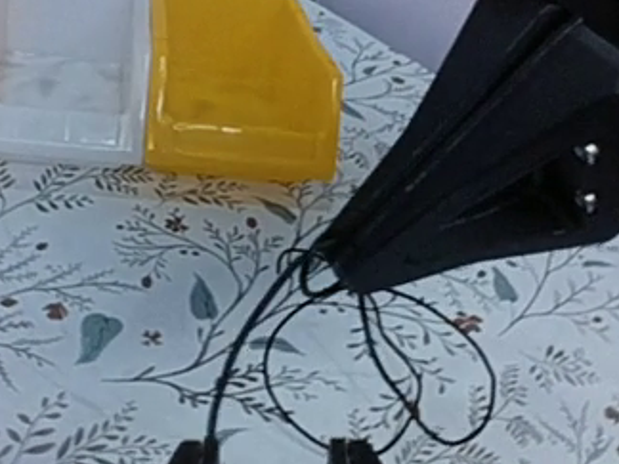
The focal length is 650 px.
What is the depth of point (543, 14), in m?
0.137
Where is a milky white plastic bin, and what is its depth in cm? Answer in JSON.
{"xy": [52, 54], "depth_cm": 50.3}
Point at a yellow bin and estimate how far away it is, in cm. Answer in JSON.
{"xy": [247, 86], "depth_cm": 53.0}
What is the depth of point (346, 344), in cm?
32.7
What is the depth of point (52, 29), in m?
0.493
